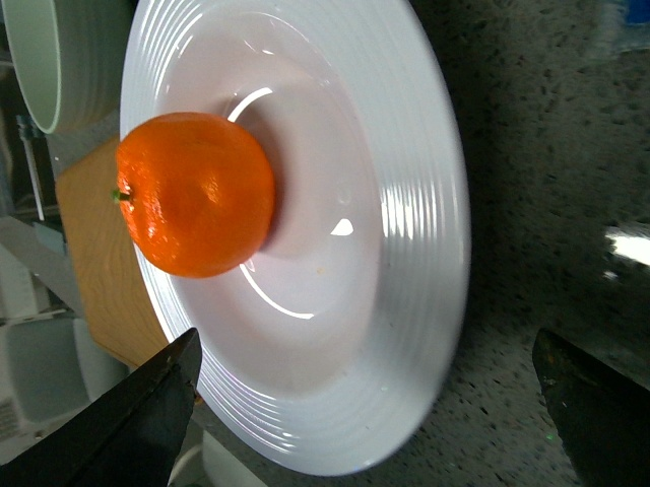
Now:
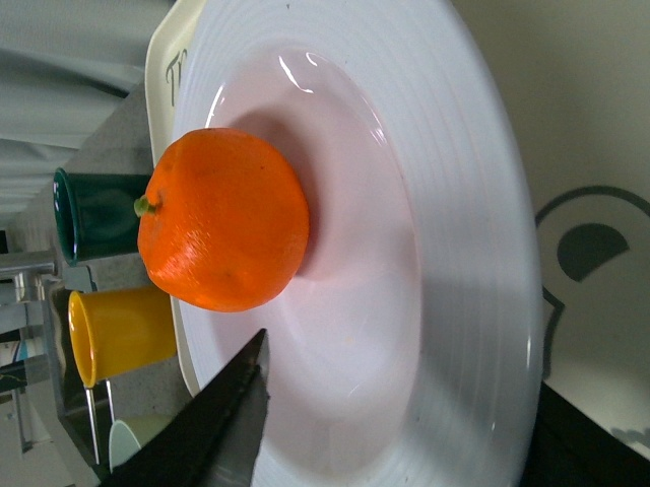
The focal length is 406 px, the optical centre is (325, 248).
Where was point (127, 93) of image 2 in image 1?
out of view
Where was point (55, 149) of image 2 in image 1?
out of view
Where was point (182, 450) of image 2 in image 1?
on the gripper
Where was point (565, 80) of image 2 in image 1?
out of view
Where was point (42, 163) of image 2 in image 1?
out of view
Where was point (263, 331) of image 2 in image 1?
on the gripper
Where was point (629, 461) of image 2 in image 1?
on the gripper
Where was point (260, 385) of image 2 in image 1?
on the gripper
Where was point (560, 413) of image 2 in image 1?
on the gripper
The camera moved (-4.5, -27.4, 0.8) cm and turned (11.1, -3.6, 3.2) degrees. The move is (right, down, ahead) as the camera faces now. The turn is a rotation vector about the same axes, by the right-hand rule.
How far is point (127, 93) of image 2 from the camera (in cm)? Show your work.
Match in image 1: out of view, so can't triangulate
Depth by eye ~ 39.9 cm
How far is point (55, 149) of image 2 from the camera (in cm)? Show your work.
Match in image 1: out of view, so can't triangulate
Depth by eye ~ 54.7 cm
